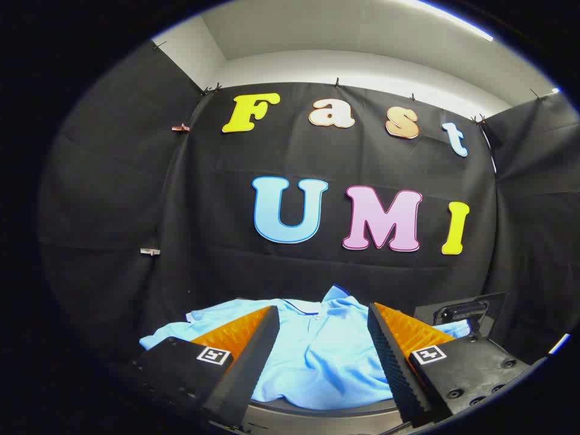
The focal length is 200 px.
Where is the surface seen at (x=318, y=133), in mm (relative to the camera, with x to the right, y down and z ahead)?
(132, -509, 948)

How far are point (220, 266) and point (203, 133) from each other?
0.900 metres

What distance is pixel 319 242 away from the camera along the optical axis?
2.913 feet

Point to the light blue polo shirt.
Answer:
[322, 363]

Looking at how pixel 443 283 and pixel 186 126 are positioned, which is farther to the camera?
pixel 186 126

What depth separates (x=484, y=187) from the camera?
30.00 inches

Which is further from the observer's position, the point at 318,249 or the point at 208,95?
the point at 208,95

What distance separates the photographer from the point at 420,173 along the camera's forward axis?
2.776 ft

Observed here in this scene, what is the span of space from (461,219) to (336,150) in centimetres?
81.3

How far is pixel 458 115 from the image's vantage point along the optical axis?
0.838m

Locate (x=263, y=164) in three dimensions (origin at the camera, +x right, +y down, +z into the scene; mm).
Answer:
(-143, -308, 967)

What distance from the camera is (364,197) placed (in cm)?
87.6

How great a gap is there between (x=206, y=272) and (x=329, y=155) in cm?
94.5

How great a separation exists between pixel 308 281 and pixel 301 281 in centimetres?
3.4

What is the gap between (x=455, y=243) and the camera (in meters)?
0.768

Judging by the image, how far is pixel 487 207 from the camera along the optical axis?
2.437ft

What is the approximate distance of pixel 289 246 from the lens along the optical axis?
0.909m
